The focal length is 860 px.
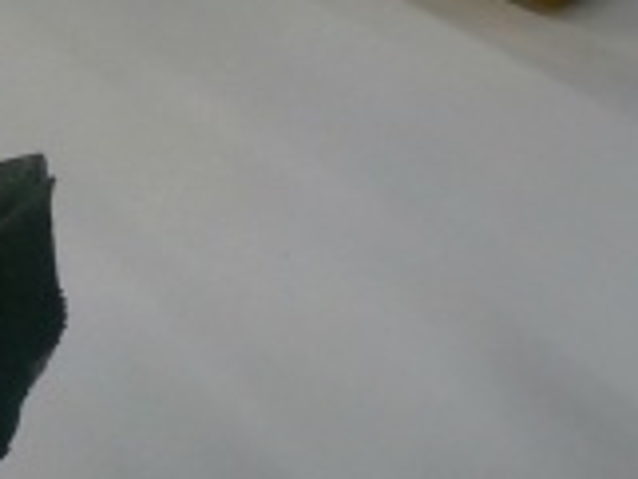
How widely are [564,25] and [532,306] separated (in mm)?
132

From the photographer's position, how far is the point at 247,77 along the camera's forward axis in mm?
267

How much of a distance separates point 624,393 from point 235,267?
3.66 inches

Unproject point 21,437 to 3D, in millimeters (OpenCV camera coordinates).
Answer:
(-59, 39, 178)

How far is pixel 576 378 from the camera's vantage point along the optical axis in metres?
0.192

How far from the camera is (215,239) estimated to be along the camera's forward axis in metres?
0.218

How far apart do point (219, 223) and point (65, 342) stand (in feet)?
0.161

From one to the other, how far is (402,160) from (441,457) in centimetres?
9.1

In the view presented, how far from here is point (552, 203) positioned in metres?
0.231

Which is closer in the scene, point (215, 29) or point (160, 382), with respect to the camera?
point (160, 382)

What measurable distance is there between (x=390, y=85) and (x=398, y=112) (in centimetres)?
1.4

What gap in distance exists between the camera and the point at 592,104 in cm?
26.2

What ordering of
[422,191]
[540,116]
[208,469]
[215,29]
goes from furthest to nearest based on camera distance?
[215,29] → [540,116] → [422,191] → [208,469]

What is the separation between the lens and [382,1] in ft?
0.984

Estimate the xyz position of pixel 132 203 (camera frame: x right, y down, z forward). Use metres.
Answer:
(-0.048, -0.010, 0.226)

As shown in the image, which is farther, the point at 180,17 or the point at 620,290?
the point at 180,17

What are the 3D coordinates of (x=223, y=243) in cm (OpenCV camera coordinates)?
(-2.3, 0.1, 21.6)

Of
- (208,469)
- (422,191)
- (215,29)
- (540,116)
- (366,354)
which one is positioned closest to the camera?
(208,469)

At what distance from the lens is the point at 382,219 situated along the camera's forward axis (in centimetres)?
22.4

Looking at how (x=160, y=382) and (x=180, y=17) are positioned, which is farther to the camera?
(x=180, y=17)

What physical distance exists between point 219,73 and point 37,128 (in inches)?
2.27

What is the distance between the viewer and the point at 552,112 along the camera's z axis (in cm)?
25.9

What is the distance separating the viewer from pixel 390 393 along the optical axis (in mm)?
188
